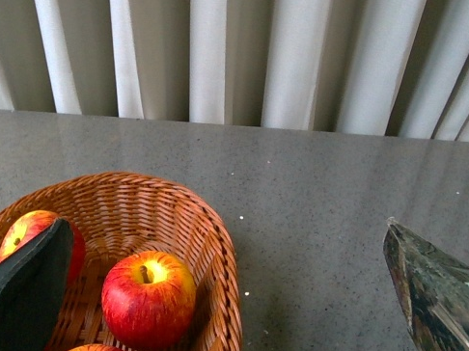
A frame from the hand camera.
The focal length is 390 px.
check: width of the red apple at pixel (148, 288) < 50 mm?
no
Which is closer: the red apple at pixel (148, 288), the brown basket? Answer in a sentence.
Of the red apple at pixel (148, 288) and the brown basket, the lower depth value goes to the red apple.
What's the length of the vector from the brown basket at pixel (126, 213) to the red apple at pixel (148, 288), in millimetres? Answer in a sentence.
The distance from the brown basket at pixel (126, 213) to the red apple at pixel (148, 288) is 160 mm.
